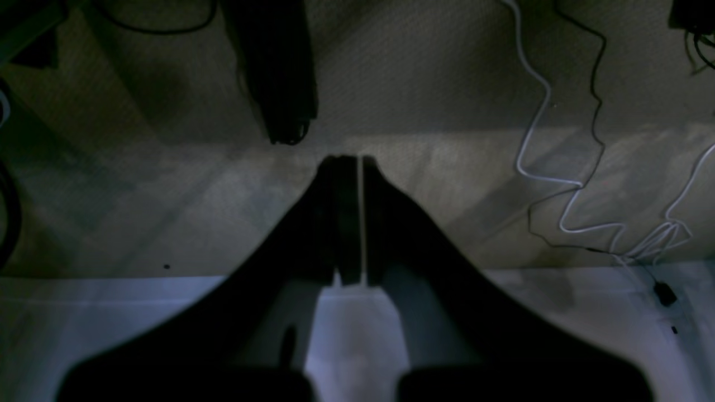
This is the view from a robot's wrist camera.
Of the point at <128, 287> and the point at <403, 128>, the one farther from the camera is the point at <128, 287>.
Relative to the camera, the point at <604, 210> sits at a depth of 94.0 cm.
The image puts the point at <489, 62> at a depth of 58.6 cm.
The estimated distance from the point at <128, 287> to the point at <593, 51> is 156.2 cm.
The distance from the camera to the point at <593, 51> comes out to 57.5 cm.
The camera depth at the point at <632, 104> is 66.5 cm.
